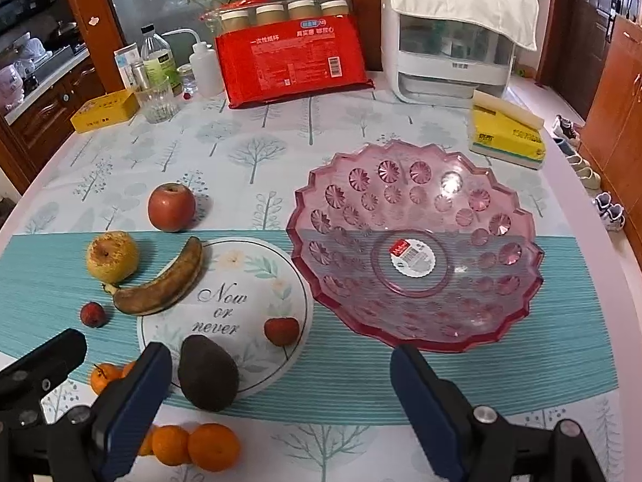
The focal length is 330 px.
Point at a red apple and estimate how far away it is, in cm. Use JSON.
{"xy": [172, 202], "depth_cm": 40.4}
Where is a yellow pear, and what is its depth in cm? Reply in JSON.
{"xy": [112, 253], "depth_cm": 36.7}
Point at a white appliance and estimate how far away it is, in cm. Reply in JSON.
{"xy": [455, 24], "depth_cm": 40.9}
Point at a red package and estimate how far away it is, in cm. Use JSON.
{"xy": [278, 60], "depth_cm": 54.7}
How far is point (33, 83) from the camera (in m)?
1.131
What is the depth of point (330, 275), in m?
0.312
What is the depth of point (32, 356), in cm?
10.2
